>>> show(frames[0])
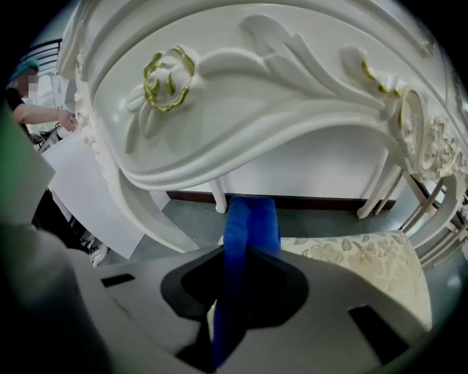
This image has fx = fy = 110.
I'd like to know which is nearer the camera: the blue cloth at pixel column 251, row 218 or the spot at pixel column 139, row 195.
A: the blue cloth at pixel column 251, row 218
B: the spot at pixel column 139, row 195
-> A
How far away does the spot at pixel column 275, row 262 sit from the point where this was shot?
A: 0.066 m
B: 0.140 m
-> A
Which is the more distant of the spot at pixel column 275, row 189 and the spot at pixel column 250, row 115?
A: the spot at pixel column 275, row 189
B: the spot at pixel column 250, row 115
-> A
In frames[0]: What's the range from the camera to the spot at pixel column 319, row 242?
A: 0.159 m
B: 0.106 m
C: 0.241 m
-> B
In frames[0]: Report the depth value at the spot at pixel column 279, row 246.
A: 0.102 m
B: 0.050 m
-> A
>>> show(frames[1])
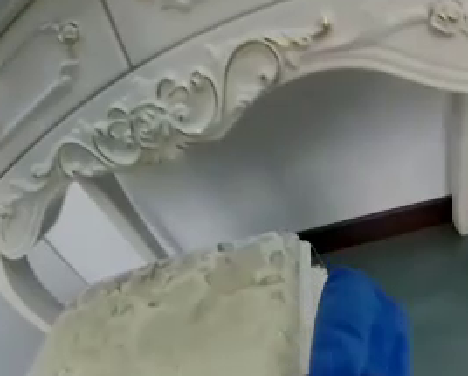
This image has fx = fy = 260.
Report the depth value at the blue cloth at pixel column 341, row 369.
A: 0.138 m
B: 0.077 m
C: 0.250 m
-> B
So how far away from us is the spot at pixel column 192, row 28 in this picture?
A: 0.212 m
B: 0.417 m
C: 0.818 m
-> A
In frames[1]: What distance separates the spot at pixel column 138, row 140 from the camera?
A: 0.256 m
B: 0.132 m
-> A
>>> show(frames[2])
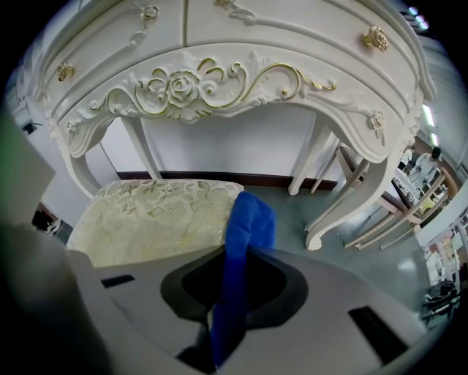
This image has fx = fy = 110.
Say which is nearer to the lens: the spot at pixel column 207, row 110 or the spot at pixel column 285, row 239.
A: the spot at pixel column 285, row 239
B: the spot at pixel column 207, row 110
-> B
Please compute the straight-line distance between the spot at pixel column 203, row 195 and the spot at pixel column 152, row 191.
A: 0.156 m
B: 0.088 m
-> B
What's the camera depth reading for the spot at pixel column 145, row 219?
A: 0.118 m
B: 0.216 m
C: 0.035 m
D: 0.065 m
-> A
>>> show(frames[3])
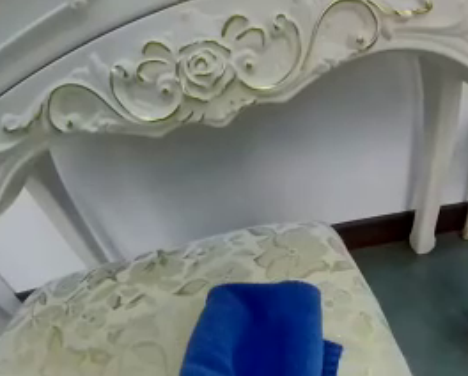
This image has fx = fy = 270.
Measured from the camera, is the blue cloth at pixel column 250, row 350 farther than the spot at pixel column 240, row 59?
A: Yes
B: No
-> B
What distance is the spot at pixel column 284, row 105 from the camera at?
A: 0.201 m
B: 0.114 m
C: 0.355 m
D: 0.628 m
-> D
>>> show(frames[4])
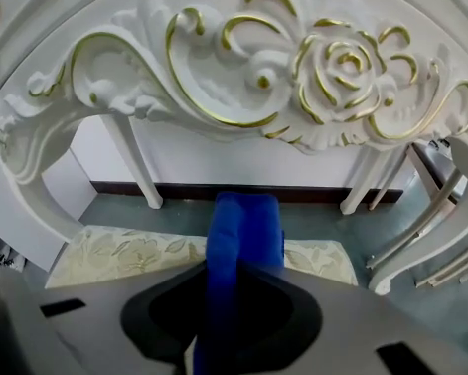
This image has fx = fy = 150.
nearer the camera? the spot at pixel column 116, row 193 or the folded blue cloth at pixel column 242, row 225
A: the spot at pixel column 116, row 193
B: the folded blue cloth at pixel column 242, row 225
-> B
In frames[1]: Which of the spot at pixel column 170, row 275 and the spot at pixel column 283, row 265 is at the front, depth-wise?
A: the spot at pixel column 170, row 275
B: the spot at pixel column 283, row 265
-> B
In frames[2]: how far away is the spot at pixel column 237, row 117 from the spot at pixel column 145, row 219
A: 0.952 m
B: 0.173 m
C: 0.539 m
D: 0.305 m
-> C
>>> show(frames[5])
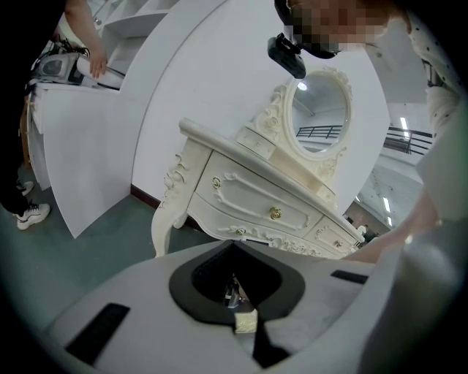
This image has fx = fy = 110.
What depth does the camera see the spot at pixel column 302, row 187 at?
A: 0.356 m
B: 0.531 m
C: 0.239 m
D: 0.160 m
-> C
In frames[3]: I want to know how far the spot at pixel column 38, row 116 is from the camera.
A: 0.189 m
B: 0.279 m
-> A
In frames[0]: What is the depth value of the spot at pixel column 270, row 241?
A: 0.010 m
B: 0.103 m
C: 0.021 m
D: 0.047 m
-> B
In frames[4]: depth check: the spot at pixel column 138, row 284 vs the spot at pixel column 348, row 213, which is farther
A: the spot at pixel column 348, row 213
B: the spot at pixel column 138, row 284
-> A
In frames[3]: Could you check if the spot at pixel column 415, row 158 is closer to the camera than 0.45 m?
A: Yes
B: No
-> B
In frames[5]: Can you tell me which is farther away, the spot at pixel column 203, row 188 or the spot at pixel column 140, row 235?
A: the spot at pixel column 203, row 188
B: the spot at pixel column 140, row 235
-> B
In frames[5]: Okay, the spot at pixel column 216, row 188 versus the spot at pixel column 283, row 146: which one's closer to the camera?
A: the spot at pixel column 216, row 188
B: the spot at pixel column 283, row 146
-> A
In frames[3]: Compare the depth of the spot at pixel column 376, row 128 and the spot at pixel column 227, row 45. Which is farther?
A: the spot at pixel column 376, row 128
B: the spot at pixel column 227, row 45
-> A
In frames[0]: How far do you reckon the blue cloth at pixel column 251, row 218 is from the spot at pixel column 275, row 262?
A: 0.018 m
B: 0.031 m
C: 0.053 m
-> C
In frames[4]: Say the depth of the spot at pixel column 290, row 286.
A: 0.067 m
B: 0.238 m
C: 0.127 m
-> A
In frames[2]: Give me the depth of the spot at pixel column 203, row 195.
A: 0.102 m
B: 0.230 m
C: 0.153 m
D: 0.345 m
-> C
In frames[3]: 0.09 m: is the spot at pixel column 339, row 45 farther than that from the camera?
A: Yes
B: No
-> A
